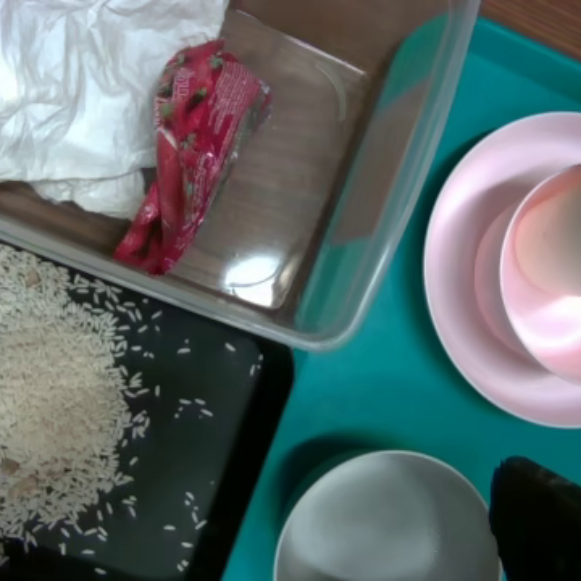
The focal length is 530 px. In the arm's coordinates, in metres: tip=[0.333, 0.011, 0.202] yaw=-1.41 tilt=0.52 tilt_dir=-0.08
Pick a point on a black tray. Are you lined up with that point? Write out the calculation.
Black tray: at (200, 454)
Spot straight below the gripper: (191, 366)
Error right in the image ≈ 0.006 m
Error up in the image ≈ -0.051 m
Image right, in the arm's axes = (cos(yaw), sin(yaw)) = (cos(-1.41), sin(-1.41)) = (0.160, -0.987)
Image up, in the arm's axes = (-sin(yaw), cos(yaw)) = (0.987, 0.160)
Move = error right · image right + error up · image up = 0.006 · (0.160, -0.987) + (-0.051) · (0.987, 0.160) = (-0.049, -0.014) m
New position = tip + move = (0.333, 0.011) + (-0.049, -0.014) = (0.284, -0.003) m
Distance to move = √((-0.049)² + (-0.014)²) = 0.051 m
Lined up (within 0.02 m)? 0.051 ≥ 0.02, so no
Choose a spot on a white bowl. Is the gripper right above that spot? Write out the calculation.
White bowl: at (388, 523)
Spot straight below the gripper: (191, 366)
Error right in the image ≈ 0.117 m
Error up in the image ≈ -0.093 m
Image right, in the arm's axes = (cos(yaw), sin(yaw)) = (cos(-1.41), sin(-1.41)) = (0.160, -0.987)
Image up, in the arm's axes = (-sin(yaw), cos(yaw)) = (0.987, 0.160)
Move = error right · image right + error up · image up = 0.117 · (0.160, -0.987) + (-0.093) · (0.987, 0.160) = (-0.073, -0.130) m
New position = tip + move = (0.333, 0.011) + (-0.073, -0.130) = (0.260, -0.119) m
Distance to move = √((-0.073)² + (-0.130)²) = 0.149 m
Lined up (within 0.02 m)? 0.149 ≥ 0.02, so no
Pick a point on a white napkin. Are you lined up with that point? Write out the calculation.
White napkin: at (45, 63)
Spot straight below the gripper: (191, 366)
Error right in the image ≈ -0.077 m
Error up in the image ≈ 0.154 m
Image right, in the arm's axes = (cos(yaw), sin(yaw)) = (cos(-1.41), sin(-1.41)) = (0.160, -0.987)
Image up, in the arm's axes = (-sin(yaw), cos(yaw)) = (0.987, 0.160)
Move = error right · image right + error up · image up = -0.077 · (0.160, -0.987) + 0.154 · (0.987, 0.160) = (0.140, 0.101) m
New position = tip + move = (0.333, 0.011) + (0.140, 0.101) = (0.473, 0.112) m
Distance to move = √(0.140² + 0.101²) = 0.173 m
Lined up (within 0.02 m)? 0.173 ≥ 0.02, so no
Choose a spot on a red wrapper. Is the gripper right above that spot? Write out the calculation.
Red wrapper: at (212, 96)
Spot straight below the gripper: (191, 366)
Error right in the image ≈ 0.006 m
Error up in the image ≈ 0.139 m
Image right, in the arm's axes = (cos(yaw), sin(yaw)) = (cos(-1.41), sin(-1.41)) = (0.160, -0.987)
Image up, in the arm's axes = (-sin(yaw), cos(yaw)) = (0.987, 0.160)
Move = error right · image right + error up · image up = 0.006 · (0.160, -0.987) + 0.139 · (0.987, 0.160) = (0.138, 0.016) m
New position = tip + move = (0.333, 0.011) + (0.138, 0.016) = (0.471, 0.027) m
Distance to move = √(0.138² + 0.016²) = 0.139 m
Lined up (within 0.02 m)? 0.139 ≥ 0.02, so no
